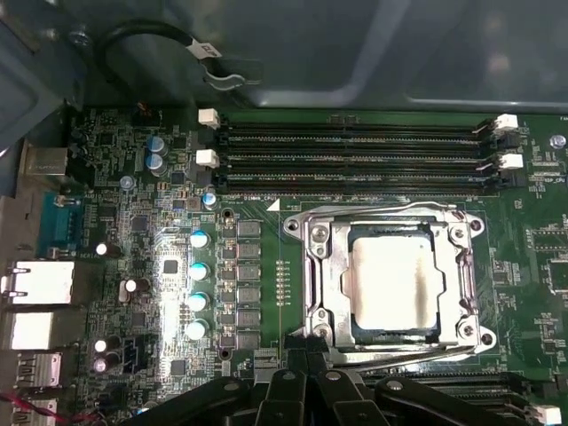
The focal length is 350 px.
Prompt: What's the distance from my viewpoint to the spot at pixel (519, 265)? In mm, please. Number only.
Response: 179

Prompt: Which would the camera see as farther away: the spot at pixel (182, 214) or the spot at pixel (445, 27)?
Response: spot at pixel (182, 214)

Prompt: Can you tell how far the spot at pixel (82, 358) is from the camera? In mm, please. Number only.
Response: 160

